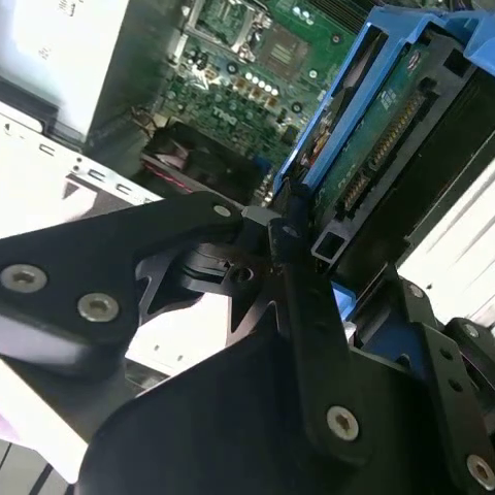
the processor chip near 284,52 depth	39.4 cm.
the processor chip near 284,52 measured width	4.1 cm.
